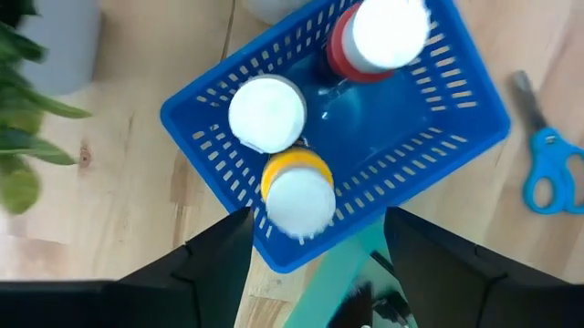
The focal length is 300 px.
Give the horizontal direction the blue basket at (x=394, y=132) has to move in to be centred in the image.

left

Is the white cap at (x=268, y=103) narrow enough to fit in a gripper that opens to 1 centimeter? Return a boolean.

false

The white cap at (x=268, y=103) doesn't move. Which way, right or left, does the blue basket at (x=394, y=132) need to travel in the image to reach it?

left

